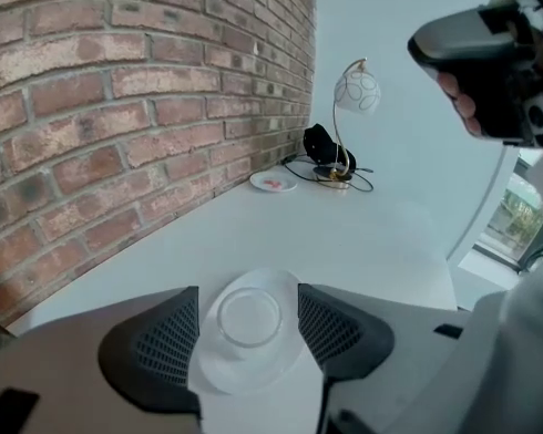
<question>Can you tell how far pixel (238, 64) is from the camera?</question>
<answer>Approximately 31.8 cm.</answer>
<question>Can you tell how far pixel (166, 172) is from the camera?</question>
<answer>Approximately 28.5 cm.</answer>
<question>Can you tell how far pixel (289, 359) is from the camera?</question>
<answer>Approximately 16.4 cm.</answer>
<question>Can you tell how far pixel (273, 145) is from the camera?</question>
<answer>Approximately 61.1 cm.</answer>
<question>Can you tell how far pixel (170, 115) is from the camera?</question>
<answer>Approximately 24.2 cm.</answer>
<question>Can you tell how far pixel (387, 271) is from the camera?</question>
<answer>Approximately 28.7 cm.</answer>
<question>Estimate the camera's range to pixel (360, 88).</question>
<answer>Approximately 34.2 cm.</answer>
